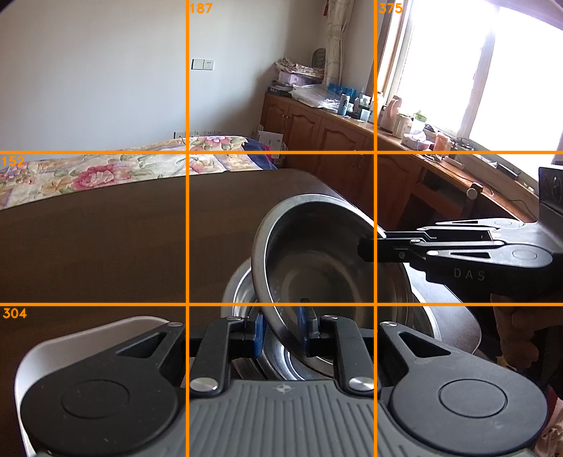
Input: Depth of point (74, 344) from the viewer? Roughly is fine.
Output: ~14 cm
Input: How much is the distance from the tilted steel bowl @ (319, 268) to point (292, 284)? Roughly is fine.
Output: ~3 cm
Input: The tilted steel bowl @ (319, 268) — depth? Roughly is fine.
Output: ~20 cm
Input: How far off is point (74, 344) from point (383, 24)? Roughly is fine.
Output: ~220 cm
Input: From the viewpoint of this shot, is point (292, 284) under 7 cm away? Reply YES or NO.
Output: NO
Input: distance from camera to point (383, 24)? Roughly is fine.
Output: ~142 cm
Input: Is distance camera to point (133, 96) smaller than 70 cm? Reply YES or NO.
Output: NO
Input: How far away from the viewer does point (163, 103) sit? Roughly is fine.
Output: ~174 cm
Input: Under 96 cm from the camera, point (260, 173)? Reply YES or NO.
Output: YES
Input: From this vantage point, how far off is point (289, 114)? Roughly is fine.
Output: ~192 cm
